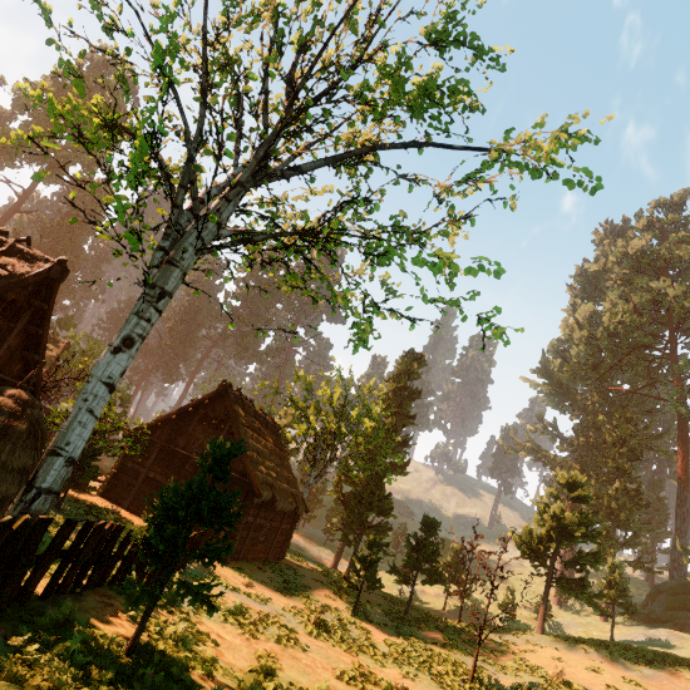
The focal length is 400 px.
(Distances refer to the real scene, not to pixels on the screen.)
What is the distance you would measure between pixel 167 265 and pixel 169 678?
23.9 ft

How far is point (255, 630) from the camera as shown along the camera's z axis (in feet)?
37.7

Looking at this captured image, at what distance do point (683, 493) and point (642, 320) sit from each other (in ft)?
72.2

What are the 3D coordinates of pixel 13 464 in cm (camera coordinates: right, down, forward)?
(-802, 290, 924)

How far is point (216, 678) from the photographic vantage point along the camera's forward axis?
23.5ft

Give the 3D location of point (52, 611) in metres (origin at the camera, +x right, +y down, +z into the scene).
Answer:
(-4.55, 4.14, 5.90)

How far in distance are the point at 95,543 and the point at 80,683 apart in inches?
127

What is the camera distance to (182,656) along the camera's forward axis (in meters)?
6.68

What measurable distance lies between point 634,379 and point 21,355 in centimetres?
7493

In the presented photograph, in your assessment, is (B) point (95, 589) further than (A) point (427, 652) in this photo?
No

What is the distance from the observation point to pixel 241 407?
22.9 m

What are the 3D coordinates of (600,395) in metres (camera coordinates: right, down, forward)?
(36.57, 7.43, 59.38)

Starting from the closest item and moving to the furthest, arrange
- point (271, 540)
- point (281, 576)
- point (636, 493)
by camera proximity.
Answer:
1. point (281, 576)
2. point (271, 540)
3. point (636, 493)

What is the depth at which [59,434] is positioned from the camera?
22.7 ft

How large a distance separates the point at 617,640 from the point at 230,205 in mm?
46943

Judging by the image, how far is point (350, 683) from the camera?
10.8 m

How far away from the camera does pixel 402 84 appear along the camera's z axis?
10.4m

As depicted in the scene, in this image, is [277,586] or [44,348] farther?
[277,586]

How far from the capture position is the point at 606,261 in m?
72.4

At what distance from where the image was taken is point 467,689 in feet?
44.7

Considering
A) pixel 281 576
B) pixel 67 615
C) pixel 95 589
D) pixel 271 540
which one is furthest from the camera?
pixel 271 540

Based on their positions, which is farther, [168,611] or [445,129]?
[168,611]

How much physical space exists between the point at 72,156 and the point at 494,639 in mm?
72599
